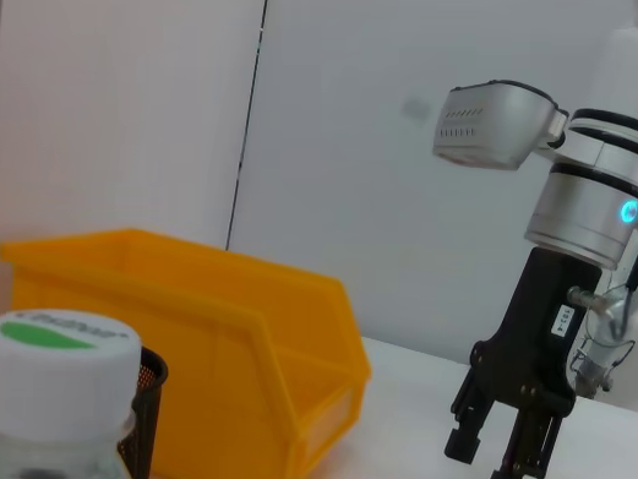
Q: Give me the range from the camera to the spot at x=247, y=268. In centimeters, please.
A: 55.0 centimeters
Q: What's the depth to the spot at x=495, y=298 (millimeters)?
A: 827 millimeters
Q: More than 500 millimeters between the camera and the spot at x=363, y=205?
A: yes
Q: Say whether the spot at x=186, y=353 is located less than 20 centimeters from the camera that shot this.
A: no
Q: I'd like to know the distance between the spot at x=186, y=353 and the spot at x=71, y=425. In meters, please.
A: 0.291 meters
